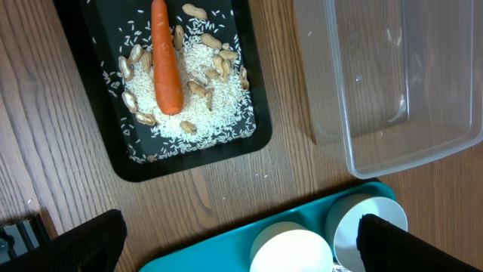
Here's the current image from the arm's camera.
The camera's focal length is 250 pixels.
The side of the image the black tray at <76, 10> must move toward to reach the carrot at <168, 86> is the right.
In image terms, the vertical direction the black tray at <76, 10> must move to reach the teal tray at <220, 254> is down.
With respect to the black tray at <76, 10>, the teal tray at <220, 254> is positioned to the right in the frame.
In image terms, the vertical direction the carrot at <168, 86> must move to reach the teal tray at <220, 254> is down.
